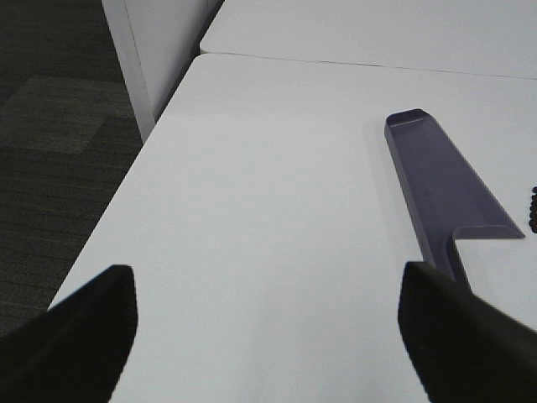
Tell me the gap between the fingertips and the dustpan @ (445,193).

413 millimeters

